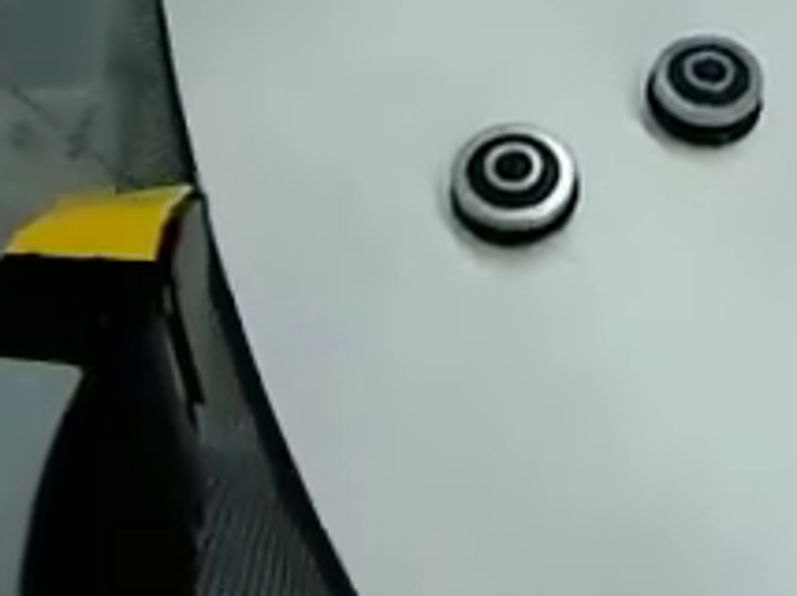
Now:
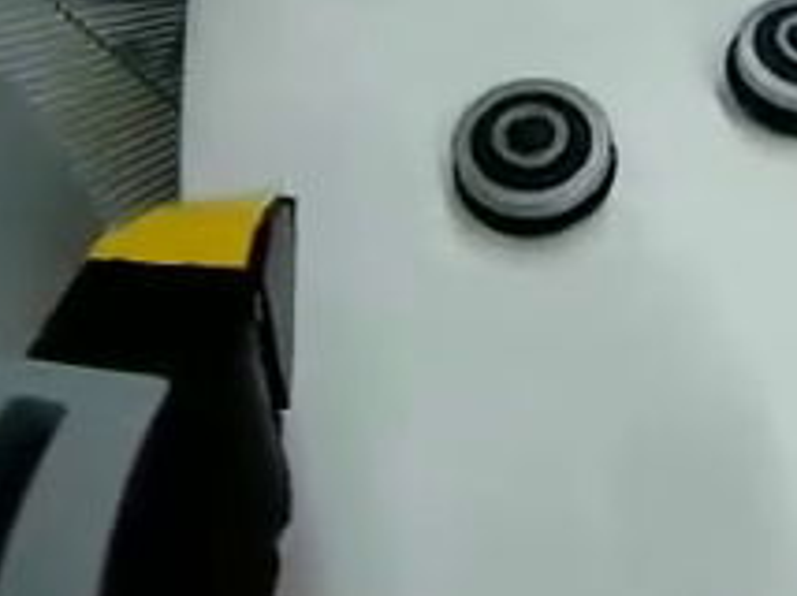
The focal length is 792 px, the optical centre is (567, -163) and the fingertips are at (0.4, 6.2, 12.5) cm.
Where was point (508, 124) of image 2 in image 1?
[495, 159]
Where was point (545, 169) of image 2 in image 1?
[527, 191]
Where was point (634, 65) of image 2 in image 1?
[568, 99]
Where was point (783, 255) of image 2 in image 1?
[711, 253]
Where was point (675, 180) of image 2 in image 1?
[621, 192]
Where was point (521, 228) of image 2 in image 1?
[511, 240]
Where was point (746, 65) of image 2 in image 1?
[663, 94]
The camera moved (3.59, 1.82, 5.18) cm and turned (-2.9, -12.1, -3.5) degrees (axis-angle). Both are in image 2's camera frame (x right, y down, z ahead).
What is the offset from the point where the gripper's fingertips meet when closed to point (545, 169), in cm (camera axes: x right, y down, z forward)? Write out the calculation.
Same point in image 1: (527, 191)
Lens distortion: large, but it has little effect on this depth
Corrected for the turn = (527, 191) rotated by (2.9, 12.1, 3.5) degrees = (674, 149)
Shift in x = 674 − 545 = 129 px
Pixels from centre = 674 − 567 = 107 px
Depth = (focal length × move right − pixels from centre × move ahead) ÷ shift = (792 × 3.59 − 107 × 5.18) ÷ 129 = (2843.28 − 554.26) ÷ 129 = 2289.02 ÷ 129 = 17.7 cm
Right of the camera ≈ -0.5 cm
Down from the camera ≈ 8.0 cm
From the fingertips = (right, down, depth) − fingertips = (-0.5, 8.0, 17.7) − (0.4, 6.2, 12.5) = (-0.9, 1.8, 5.2) cm
Between the fingers? no
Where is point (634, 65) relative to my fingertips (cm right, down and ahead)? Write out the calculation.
Same point in image 1: (568, 99)
Lens distortion: small
Corrected for the turn = (568, 99) rotated by (2.9, 12.1, 3.5) degrees = (721, 65)
Shift in x = 721 − 634 = 87 px
Pixels from centre = 721 − 567 = 154 px
Depth = (focal length × move right − pixels from centre × move ahead) ÷ shift = (792 × 3.59 − 154 × 5.18) ÷ 87 = (2843.28 − 797.72) ÷ 87 = 2045.56 ÷ 87 = 23.5 cm
Right of the camera ≈ 2.1 cm
Down from the camera ≈ 6.9 cm
From the fingertips = (right, down, depth) − fingertips = (2.1, 6.9, 23.5) − (0.4, 6.2, 12.5) = (1.7, 0.7, 11.0) cm
Between the fingers? no
